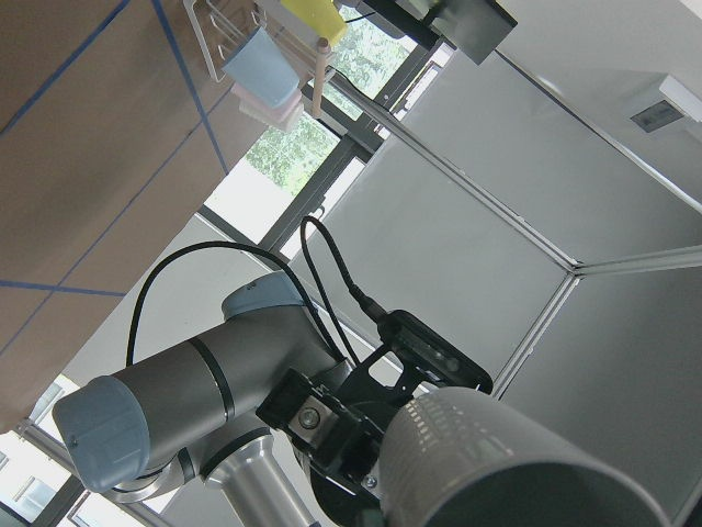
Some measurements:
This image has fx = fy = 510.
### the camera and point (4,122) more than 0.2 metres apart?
Yes

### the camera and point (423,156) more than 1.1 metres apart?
Yes

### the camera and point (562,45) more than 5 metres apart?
No

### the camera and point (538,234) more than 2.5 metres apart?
No

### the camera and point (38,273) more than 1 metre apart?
No

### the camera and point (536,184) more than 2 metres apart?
Yes

